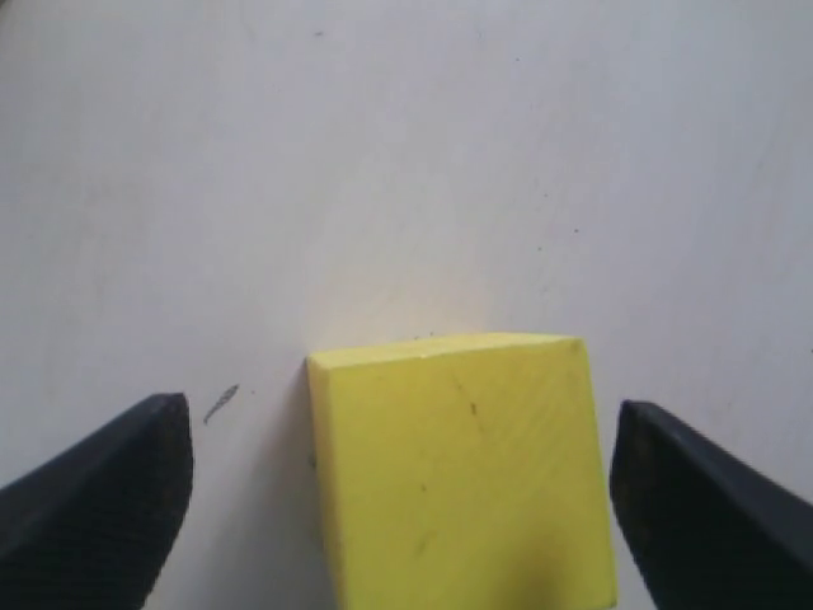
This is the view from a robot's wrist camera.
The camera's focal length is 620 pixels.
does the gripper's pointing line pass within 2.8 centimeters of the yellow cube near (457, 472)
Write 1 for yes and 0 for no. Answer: 1
